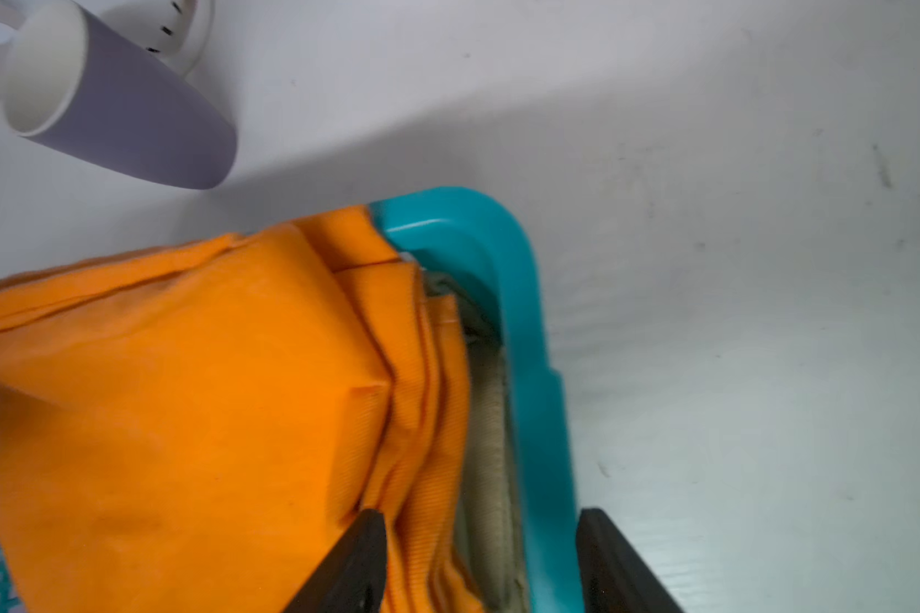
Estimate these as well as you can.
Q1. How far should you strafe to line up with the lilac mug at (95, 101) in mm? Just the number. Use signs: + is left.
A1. 214

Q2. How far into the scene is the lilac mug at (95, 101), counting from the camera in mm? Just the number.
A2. 207

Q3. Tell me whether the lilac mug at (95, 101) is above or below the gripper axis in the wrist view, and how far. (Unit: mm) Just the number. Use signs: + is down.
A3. -95

